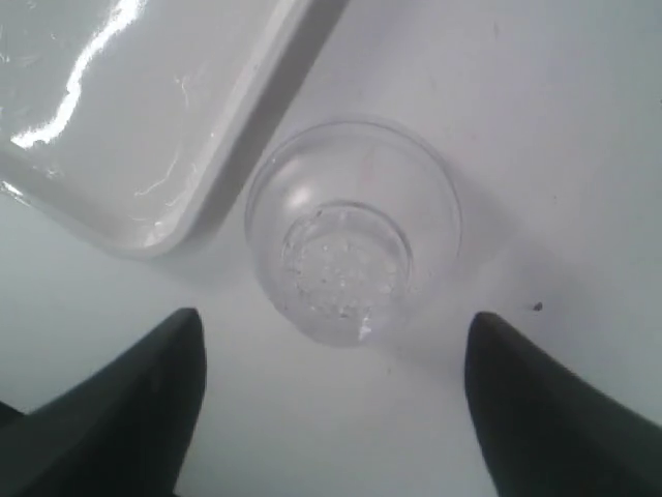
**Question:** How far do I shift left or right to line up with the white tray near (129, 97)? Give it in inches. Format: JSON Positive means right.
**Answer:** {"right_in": -3.2}

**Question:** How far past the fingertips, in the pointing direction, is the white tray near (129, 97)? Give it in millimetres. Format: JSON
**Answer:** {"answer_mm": 115}

